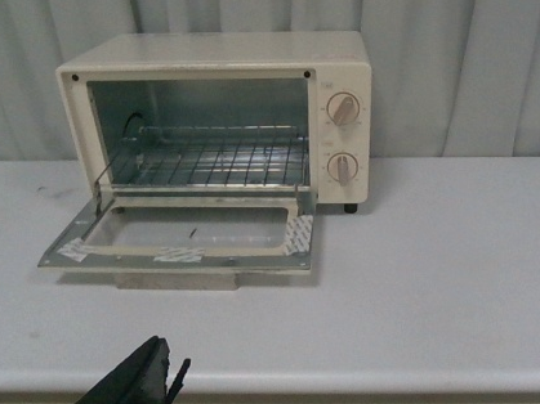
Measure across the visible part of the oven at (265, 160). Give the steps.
Physical size ≈ 34.4 cm
Edges: (80, 160), (367, 160)
Size in pixels = 367 - 80 = 287 px
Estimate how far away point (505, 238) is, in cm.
63.6
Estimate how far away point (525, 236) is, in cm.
64.3
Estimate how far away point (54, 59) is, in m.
0.738
